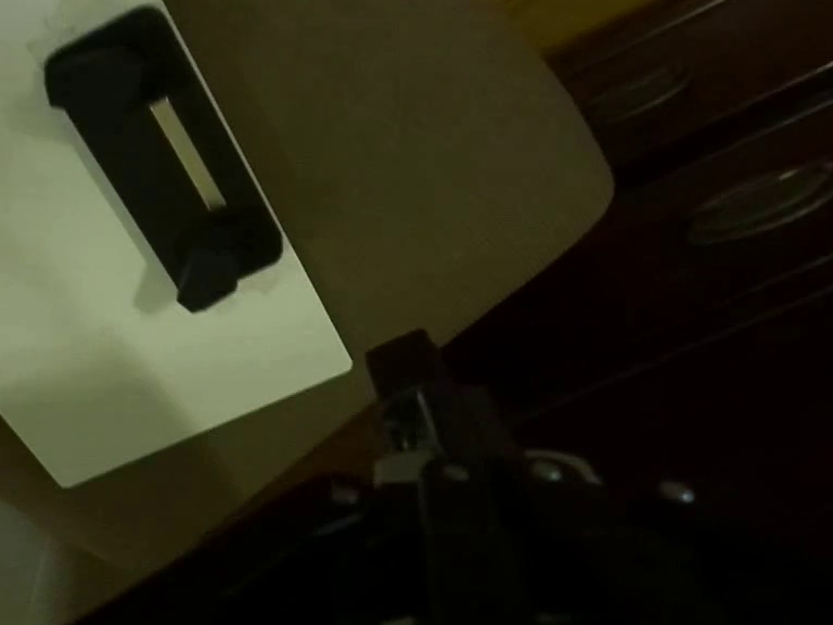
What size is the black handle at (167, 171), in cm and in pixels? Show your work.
Real size: about 12.9 cm
Opposite edges: (92, 31), (232, 290)
Apparent size = sqrt((232 - 92)^2 + (290 - 31)^2) = 294 px
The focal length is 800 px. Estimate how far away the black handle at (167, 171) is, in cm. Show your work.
Depth = focal length * real size / apparent size = 800 * 12.9 / 294 = 35.1 cm
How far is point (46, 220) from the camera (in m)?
0.400
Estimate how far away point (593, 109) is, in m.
0.647
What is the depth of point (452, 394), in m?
0.161
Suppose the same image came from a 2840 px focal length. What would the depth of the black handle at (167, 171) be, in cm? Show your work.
Depth = focal length * real size / apparent size = 2840 * 12.9 / 294 = 124.6 cm
